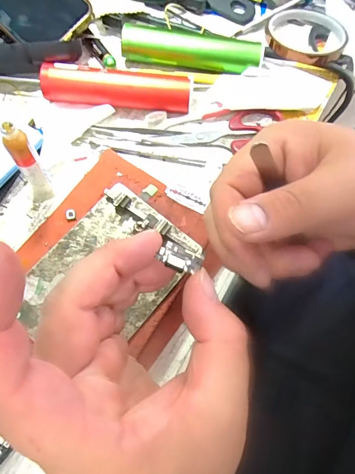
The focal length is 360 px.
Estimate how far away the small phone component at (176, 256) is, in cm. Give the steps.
Edges: (160, 247), (199, 268)
Actual size: about 2.1 cm
Size in pixels = sqrt((199 - 160)^2 + (268 - 247)^2) = 44 px
Distance = focal length * actual size / size in pixels = 360 * 2.1 / 44 = 17.2 cm
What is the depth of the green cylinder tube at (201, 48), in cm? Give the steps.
Edges: (120, 39), (263, 58)
Actual size: about 14.7 cm
Size in pixels = sqrt((263 - 120)^2 + (58 - 39)^2) = 144 px
Distance = focal length * actual size / size in pixels = 360 * 14.7 / 144 = 36.8 cm
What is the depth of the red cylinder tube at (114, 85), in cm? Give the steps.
Edges: (40, 80), (190, 95)
Actual size: about 14.7 cm
Size in pixels = sqrt((190 - 40)^2 + (95 - 80)^2) = 151 px
Distance = focal length * actual size / size in pixels = 360 * 14.7 / 151 = 35.0 cm
